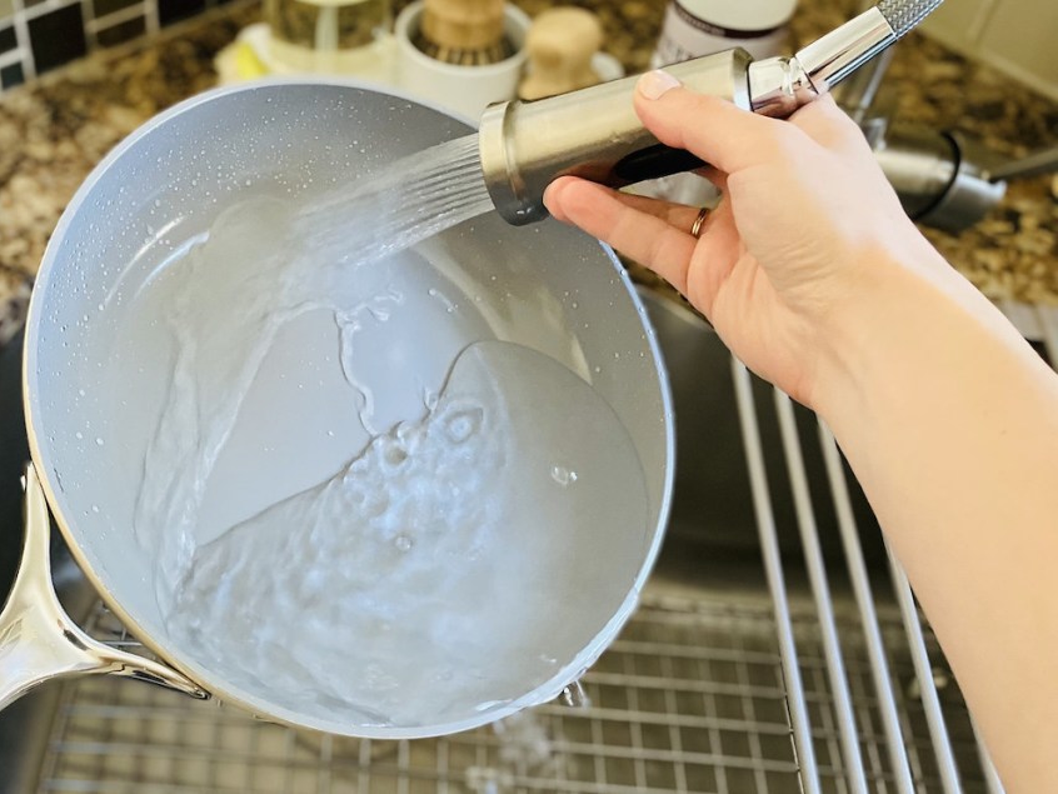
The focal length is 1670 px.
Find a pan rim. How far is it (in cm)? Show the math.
Pixel: (186, 660)
Edge pixels: (53, 230), (570, 682)
Apparent size = √((570 − 53)² + (682 − 230)²) = 687 px
Physical size ≈ 28.4 cm
Distance = focal length × physical size / apparent size = 1670 × 28.4 / 687 = 69.0 cm
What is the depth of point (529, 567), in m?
0.807
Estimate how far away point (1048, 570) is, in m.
0.620
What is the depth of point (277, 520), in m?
0.828
